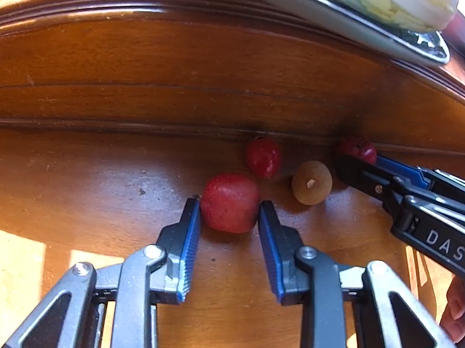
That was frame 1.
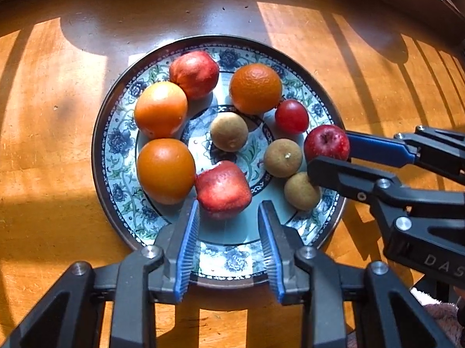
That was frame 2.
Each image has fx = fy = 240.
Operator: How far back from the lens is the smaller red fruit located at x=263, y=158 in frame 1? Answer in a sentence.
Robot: The photo places the smaller red fruit located at x=263, y=158 in frame 1 at a depth of 147 millimeters.
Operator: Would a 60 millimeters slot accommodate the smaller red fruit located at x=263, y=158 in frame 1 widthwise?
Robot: yes
